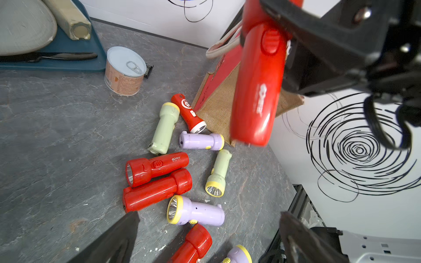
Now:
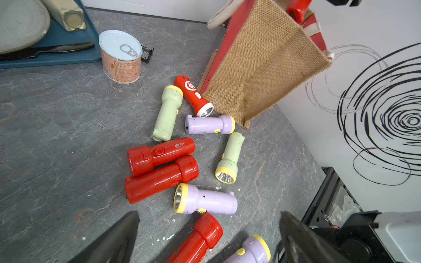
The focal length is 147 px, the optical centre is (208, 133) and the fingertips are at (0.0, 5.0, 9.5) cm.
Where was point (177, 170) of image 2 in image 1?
[173, 182]
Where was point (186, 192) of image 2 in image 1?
[181, 203]
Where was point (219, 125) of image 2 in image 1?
[211, 142]
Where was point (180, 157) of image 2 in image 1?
[175, 170]
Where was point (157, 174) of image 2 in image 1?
[153, 185]
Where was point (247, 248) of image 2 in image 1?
[232, 258]
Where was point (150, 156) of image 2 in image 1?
[150, 168]
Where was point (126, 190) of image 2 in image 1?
[125, 200]
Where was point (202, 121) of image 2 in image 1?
[196, 137]
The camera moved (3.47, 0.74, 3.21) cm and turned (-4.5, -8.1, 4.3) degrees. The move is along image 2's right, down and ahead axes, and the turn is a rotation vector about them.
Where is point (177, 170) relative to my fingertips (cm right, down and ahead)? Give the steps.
In image 1: (173, 182)
Lens distortion: small
Without the rotation = (173, 182) rotated by (4.5, 8.1, -4.3) degrees = (198, 170)
Shift in x = 198 - 177 = 21 px
Pixels from centre = 198 - 208 = -10 px
Depth = (focal length × move right - pixels from centre × move ahead) / shift = (147 × 3.47 - (-10) × 3.21) / 21 = (510.09 - (-32.1)) / 21 = 542.19 / 21 = 25.8 cm
Right of the camera ≈ -5.5 cm
Down from the camera ≈ 6.1 cm
From the fingertips = (right, down, depth) - fingertips = (-5.5, 6.1, 25.8) - (0.0, 5.0, 9.5) = (-5.5, 1.1, 16.3) cm
Between the fingers? no
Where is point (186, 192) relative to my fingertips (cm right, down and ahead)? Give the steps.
In image 1: (181, 203)
Lens distortion: small
Without the rotation = (181, 203) rotated by (4.5, 8.1, -4.3) degrees = (207, 189)
Shift in x = 207 - 186 = 21 px
Pixels from centre = 207 - 208 = -1 px
Depth = (focal length × move right - pixels from centre × move ahead) / shift = (147 × 3.47 - (-1) × 3.21) / 21 = (510.09 - (-3.21)) / 21 = 513.3 / 21 = 24.4 cm
Right of the camera ≈ -3.8 cm
Down from the camera ≈ 9.2 cm
From the fingertips = (right, down, depth) - fingertips = (-3.8, 9.2, 24.4) - (0.0, 5.0, 9.5) = (-3.8, 4.2, 14.9) cm
Between the fingers? no
